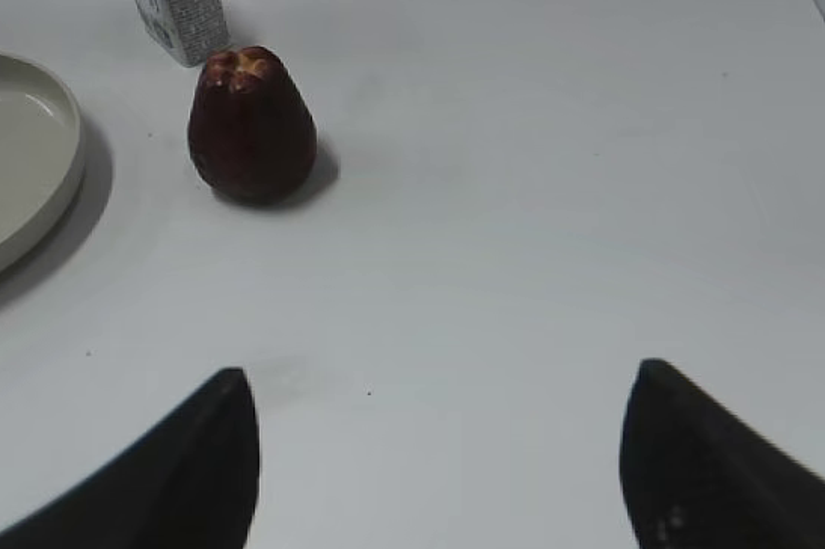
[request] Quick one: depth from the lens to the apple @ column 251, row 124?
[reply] The depth of the apple @ column 251, row 124 is 41.6 cm.
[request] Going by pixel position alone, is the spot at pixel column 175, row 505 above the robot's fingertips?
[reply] No.
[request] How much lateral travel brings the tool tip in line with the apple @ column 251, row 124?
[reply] The off-center distance of the apple @ column 251, row 124 from the gripper centerline is 10.2 cm left.
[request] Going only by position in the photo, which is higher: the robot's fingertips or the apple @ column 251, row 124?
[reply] In the photo, the apple @ column 251, row 124 appears higher than the robot's fingertips.
